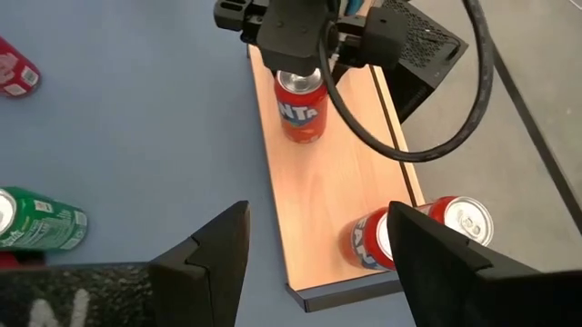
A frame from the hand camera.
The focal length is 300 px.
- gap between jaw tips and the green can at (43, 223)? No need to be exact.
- 360 mm
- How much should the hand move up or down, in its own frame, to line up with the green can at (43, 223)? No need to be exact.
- down 118 mm
